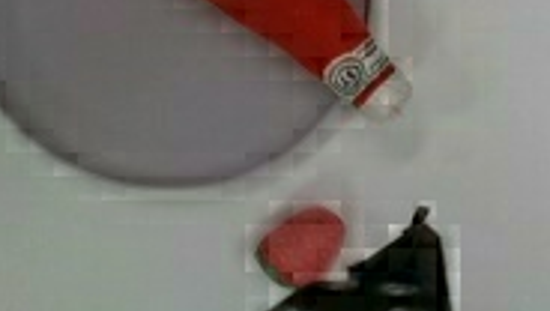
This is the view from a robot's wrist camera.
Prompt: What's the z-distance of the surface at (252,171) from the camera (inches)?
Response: Roughly 21.1 in.

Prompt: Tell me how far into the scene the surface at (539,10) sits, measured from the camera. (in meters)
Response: 0.525 m from the camera.

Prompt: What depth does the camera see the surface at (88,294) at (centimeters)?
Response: 55.6 cm.

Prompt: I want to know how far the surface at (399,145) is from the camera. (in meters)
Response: The depth is 0.531 m.

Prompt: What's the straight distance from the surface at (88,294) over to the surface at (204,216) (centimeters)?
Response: About 8.0 cm.

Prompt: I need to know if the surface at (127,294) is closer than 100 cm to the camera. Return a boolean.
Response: True

